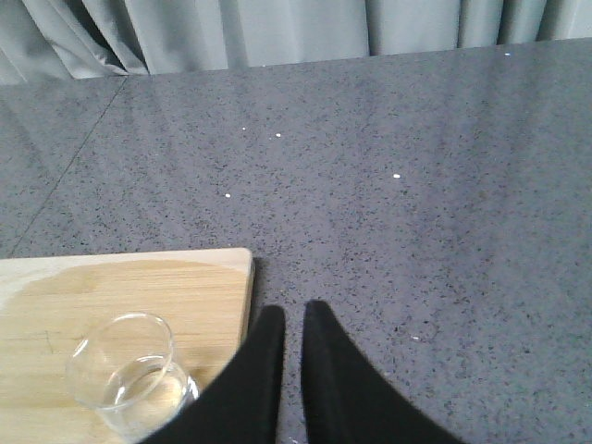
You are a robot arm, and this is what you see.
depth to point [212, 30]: 590 millimetres
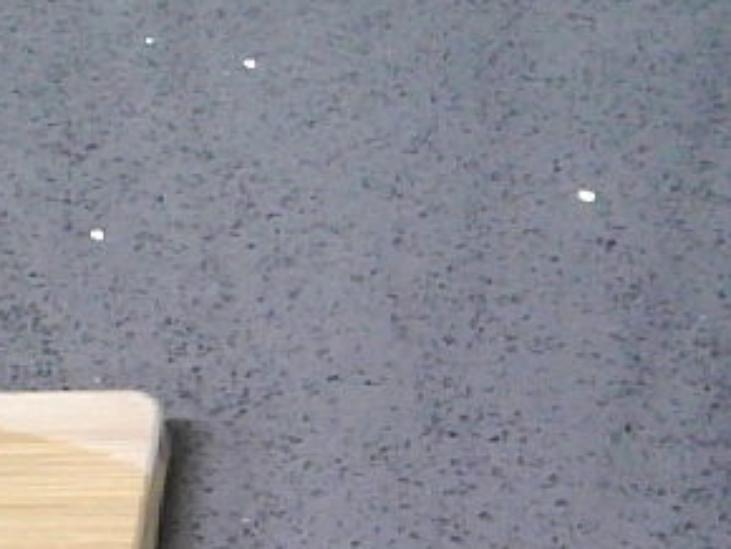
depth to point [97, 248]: 377 millimetres
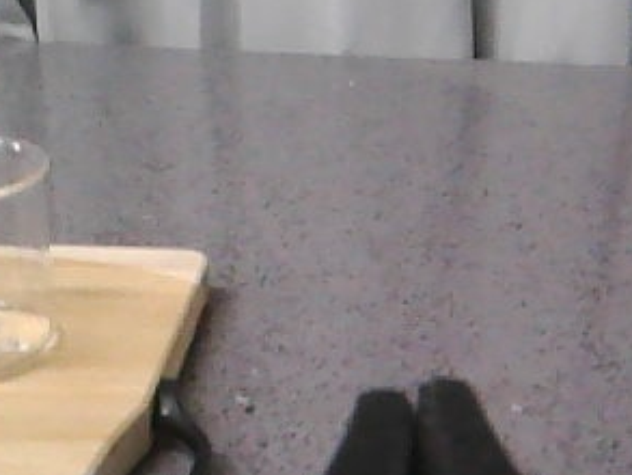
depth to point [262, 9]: 733 millimetres
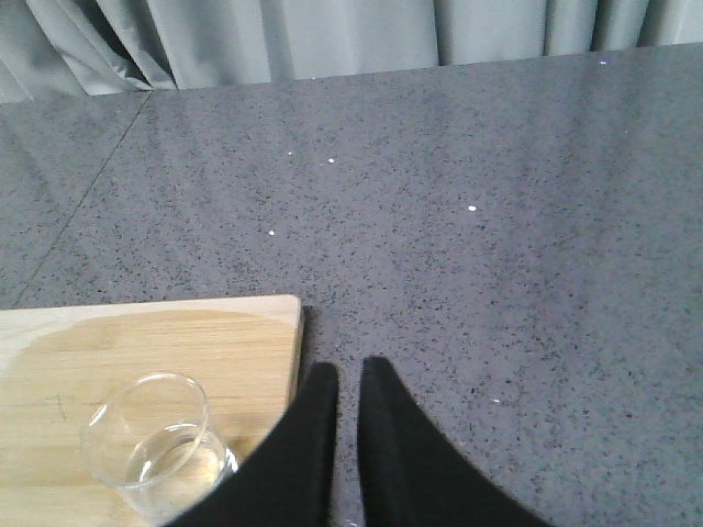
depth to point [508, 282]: 346 millimetres
